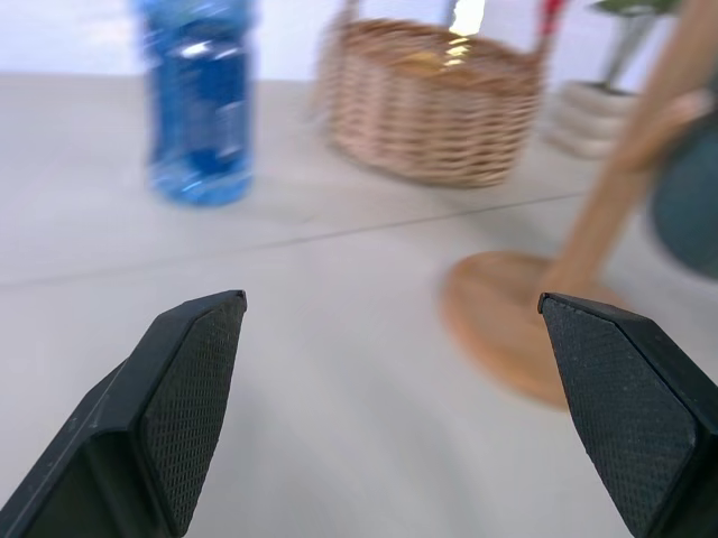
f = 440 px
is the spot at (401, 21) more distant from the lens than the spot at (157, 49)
Yes.
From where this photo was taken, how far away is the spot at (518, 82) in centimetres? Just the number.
35.4
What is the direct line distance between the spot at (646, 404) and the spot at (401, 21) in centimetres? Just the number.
47.1
